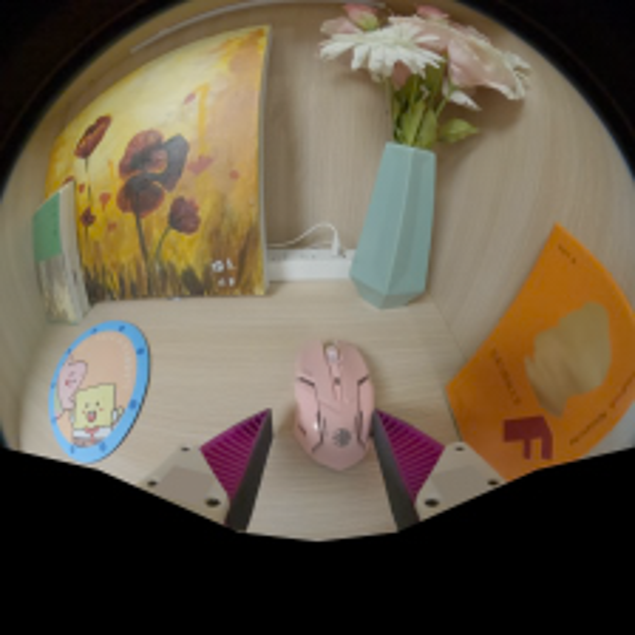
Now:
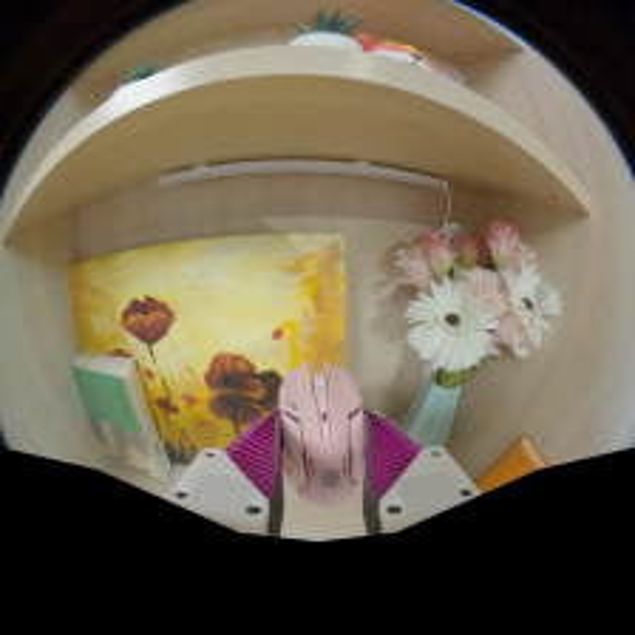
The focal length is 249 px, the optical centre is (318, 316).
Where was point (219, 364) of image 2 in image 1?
[133, 146]
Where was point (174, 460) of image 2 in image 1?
[91, 296]
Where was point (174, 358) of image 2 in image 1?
[100, 159]
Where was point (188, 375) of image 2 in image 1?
[107, 170]
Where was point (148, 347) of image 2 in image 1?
[85, 160]
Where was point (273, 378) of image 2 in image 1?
[178, 145]
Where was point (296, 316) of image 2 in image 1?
[210, 79]
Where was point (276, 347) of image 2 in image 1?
[185, 110]
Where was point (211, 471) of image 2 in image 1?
on the gripper
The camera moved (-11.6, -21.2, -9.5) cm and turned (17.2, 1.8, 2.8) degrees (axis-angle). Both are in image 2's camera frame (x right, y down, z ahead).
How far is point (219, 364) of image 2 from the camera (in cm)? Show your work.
Match in image 1: (133, 146)
Lens distortion: too large to triangulate
Estimated depth ≈ 32.5 cm
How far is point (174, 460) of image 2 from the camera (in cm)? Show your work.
Match in image 1: (91, 296)
Lens distortion: too large to triangulate
Estimated depth ≈ 36.3 cm
